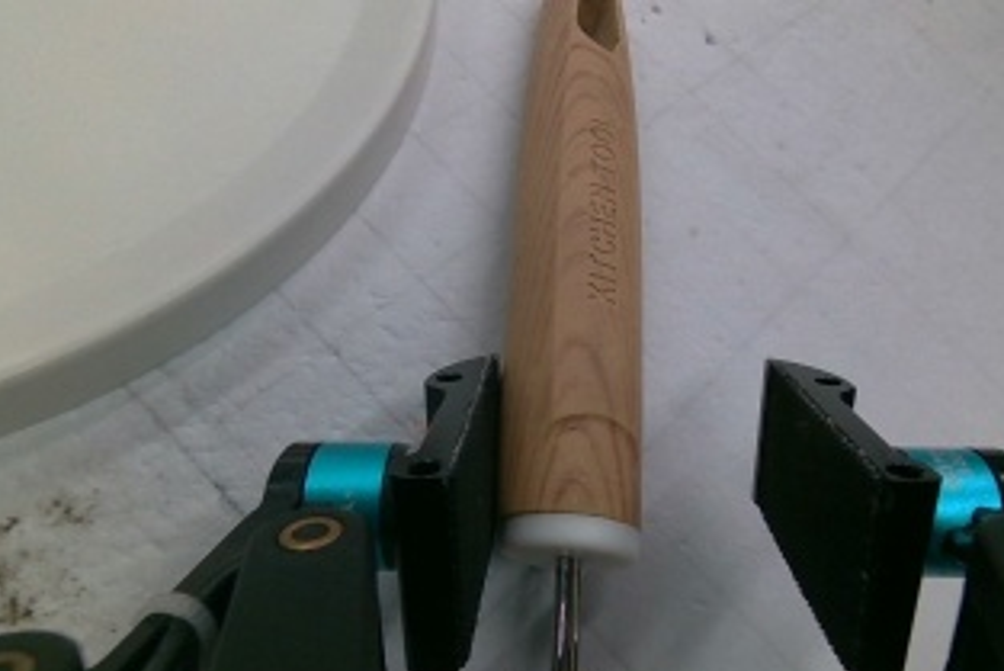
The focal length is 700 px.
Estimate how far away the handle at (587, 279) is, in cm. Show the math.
True size ~ 2.1 cm
Opposite edges: (511, 279), (639, 279)
Apparent size = 639 - 511 = 128 px
Distance from the camera = focal length * true size / apparent size = 700 * 2.1 / 128 = 11.5 cm
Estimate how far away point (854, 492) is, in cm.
7.4
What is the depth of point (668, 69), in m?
0.156
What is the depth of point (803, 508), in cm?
8.7
